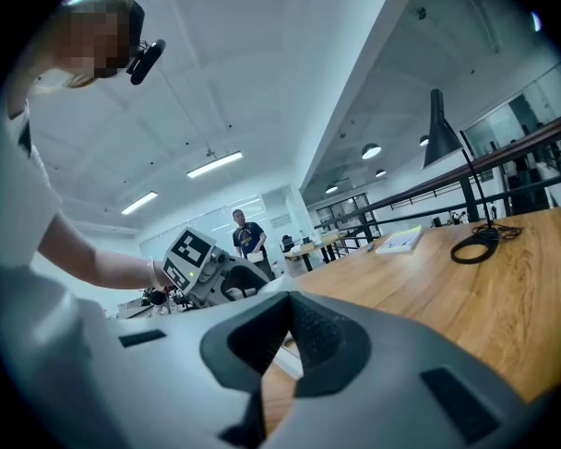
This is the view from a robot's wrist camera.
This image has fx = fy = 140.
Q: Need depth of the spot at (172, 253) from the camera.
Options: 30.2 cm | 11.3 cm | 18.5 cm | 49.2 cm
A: 18.5 cm
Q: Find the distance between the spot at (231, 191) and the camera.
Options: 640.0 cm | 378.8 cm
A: 378.8 cm
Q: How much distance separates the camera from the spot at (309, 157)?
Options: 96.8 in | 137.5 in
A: 96.8 in
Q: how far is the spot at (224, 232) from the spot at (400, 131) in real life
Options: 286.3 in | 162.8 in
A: 286.3 in
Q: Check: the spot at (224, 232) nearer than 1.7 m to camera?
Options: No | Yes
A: No
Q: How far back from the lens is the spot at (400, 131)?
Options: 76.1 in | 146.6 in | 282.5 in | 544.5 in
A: 146.6 in
